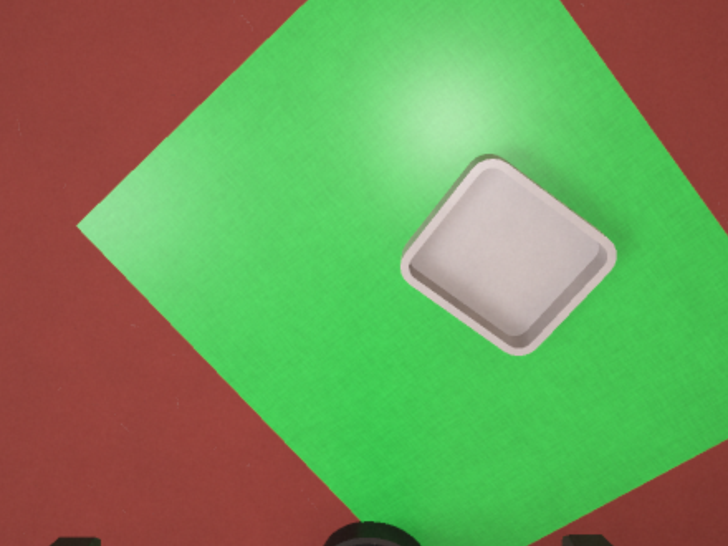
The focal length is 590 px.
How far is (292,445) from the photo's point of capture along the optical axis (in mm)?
457

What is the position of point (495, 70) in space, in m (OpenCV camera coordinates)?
(0.079, -0.122, 0.351)

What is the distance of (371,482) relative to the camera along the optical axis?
0.461m

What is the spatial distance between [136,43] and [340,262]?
0.627 feet

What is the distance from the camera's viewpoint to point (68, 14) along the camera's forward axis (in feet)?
1.190

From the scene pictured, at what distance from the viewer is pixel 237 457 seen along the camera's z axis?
1.530 ft

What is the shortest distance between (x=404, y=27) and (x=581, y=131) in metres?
0.124

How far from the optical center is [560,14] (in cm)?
33.7

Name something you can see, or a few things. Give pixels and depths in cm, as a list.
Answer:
- tray [505, 255]: 38.6 cm

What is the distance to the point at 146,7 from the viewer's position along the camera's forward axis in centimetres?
35.7

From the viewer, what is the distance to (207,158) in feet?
1.265

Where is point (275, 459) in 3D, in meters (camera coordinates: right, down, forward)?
(-0.070, 0.146, 0.463)

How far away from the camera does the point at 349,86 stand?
1.186 feet
